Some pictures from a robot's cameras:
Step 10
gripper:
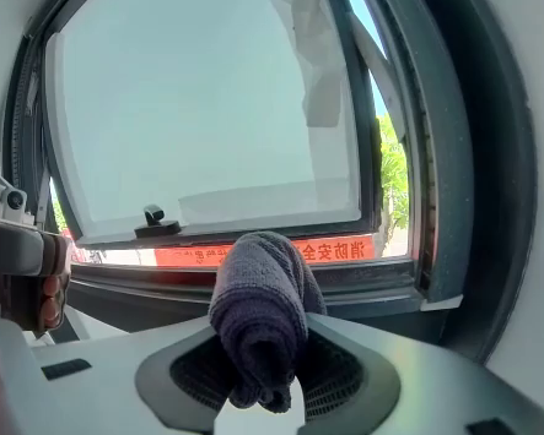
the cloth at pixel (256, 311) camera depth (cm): 6
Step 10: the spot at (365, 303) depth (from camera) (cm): 11
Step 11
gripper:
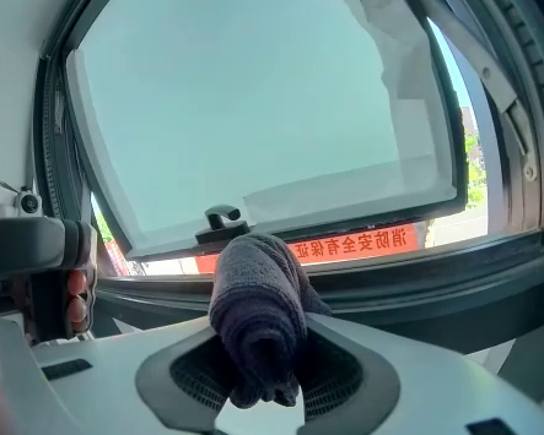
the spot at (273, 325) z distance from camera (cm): 6
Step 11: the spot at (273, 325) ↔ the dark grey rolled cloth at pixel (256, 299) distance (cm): 1
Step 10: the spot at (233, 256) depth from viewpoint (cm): 9
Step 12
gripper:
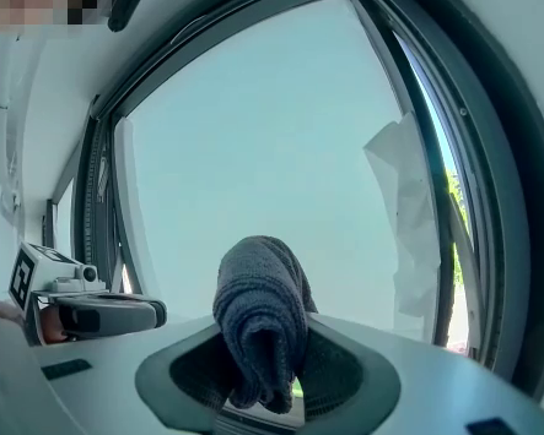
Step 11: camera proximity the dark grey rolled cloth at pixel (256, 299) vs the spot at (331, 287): dark grey rolled cloth at pixel (256, 299)
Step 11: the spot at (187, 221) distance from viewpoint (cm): 40
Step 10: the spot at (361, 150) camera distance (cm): 22
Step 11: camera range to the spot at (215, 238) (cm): 33
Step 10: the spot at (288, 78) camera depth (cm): 24
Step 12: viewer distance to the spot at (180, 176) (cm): 42
